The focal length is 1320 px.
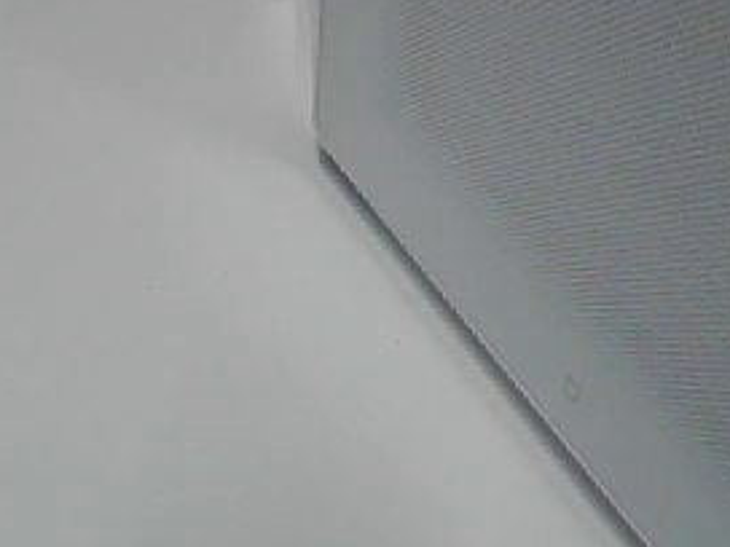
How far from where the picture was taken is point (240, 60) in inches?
23.28

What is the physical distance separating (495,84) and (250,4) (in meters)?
0.24

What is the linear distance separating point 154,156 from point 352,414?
0.15 metres

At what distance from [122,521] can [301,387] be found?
80 mm

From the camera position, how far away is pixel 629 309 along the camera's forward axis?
1.265 feet

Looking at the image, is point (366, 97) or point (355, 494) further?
point (366, 97)

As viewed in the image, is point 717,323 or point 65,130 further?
point 65,130

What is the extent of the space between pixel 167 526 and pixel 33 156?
18.8 centimetres

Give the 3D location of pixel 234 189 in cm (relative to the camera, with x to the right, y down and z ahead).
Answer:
(-5.2, -3.4, 53.4)

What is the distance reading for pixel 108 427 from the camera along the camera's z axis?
17.63 inches

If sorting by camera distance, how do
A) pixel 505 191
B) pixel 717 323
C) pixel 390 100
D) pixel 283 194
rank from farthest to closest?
pixel 283 194, pixel 390 100, pixel 505 191, pixel 717 323

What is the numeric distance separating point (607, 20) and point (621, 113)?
0.03 metres

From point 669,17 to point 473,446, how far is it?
6.88 inches

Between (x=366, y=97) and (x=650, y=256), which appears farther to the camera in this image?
(x=366, y=97)

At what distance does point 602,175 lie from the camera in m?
0.38

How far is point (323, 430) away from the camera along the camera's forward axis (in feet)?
1.48

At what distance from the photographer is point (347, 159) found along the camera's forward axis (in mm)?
526

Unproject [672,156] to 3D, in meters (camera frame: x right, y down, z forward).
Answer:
(0.080, -0.030, 0.346)

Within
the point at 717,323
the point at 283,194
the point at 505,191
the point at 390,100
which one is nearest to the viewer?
the point at 717,323

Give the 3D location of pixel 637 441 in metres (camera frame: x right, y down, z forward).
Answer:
(0.084, 0.052, 0.405)

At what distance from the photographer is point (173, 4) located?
0.62 m

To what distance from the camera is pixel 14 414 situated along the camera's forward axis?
0.45 metres

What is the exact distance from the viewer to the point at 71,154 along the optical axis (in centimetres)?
54.3
